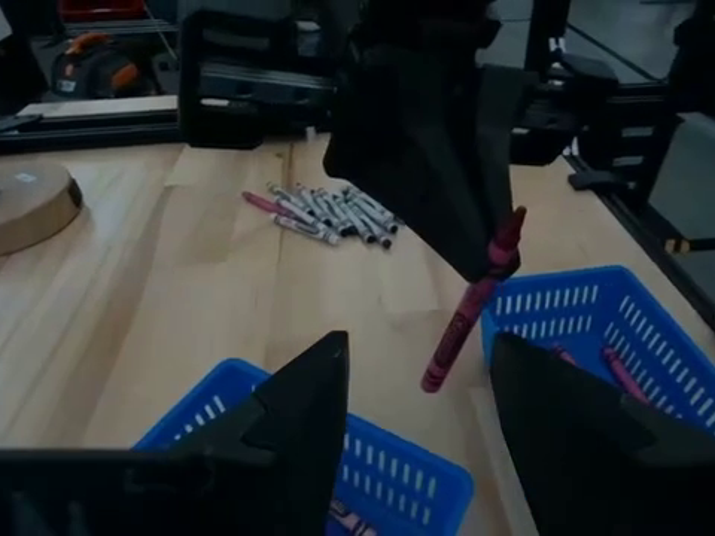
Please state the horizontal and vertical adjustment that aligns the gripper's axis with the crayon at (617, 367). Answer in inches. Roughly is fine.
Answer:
6 in right, then 5 in down
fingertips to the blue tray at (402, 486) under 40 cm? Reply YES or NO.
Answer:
YES
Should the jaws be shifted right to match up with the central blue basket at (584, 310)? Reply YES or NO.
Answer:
YES
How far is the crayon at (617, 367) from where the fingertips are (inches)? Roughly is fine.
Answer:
10 in
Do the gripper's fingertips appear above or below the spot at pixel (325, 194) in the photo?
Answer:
below
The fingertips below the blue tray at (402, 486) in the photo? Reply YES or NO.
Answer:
NO
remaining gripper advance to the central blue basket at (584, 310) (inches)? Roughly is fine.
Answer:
9 in
